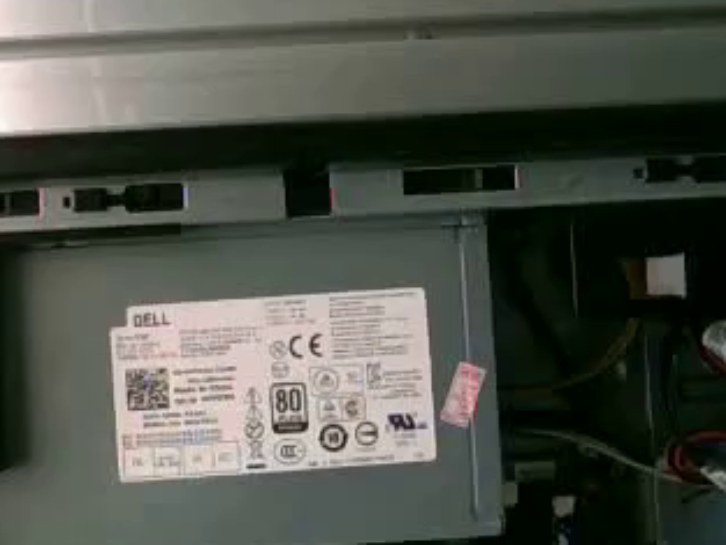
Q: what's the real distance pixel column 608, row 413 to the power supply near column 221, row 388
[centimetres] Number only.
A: 21.5
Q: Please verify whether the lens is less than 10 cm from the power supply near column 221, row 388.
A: no
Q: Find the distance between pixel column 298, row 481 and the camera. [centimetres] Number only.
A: 22.2
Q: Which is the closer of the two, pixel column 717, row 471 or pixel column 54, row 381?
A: pixel column 54, row 381
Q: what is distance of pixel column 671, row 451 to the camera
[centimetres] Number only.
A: 35.6
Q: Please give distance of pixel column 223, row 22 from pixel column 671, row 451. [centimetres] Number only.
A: 24.4
